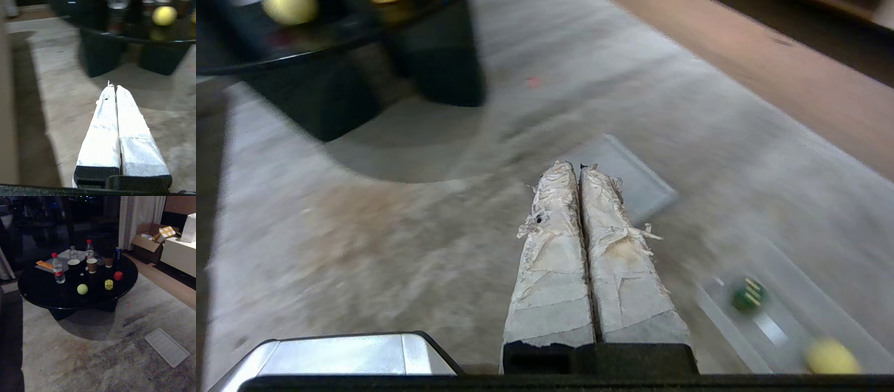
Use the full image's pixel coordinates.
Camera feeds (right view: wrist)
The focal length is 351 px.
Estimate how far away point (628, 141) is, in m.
0.939
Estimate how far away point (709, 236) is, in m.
0.751
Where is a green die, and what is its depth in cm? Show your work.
Location: (747, 295)
Edges: (738, 311), (759, 283)
Apparent span = √((759 - 738)² + (311 - 283)²) = 35 px
Real span ≈ 6.7 cm
Depth = focal length · real span / apparent span = 351 · 6.7 / 35 = 67.2 cm
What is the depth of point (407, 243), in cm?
86.6
